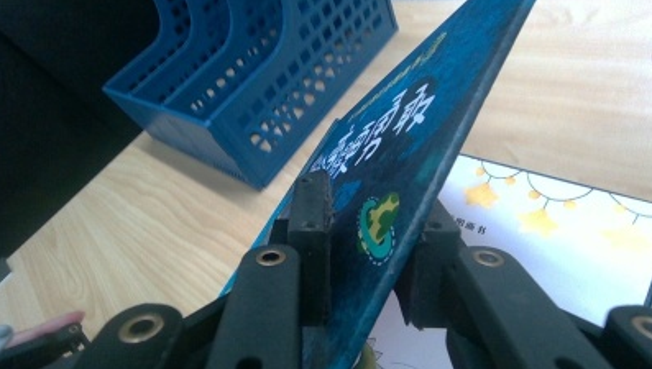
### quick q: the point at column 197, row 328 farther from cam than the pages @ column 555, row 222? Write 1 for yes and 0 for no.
0

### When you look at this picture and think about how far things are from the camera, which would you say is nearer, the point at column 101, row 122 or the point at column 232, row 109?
the point at column 232, row 109

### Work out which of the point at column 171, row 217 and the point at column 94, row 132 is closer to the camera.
the point at column 171, row 217

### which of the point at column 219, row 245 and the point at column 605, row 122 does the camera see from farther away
the point at column 219, row 245

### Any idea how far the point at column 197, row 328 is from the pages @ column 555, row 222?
approximately 0.226 meters

